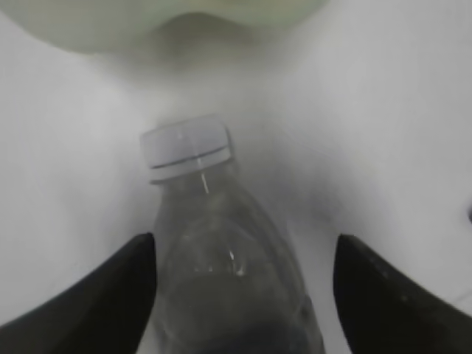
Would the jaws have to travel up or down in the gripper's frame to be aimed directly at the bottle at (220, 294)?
Move the gripper down.

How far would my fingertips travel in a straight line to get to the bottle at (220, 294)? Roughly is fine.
Around 5cm, I'd say.

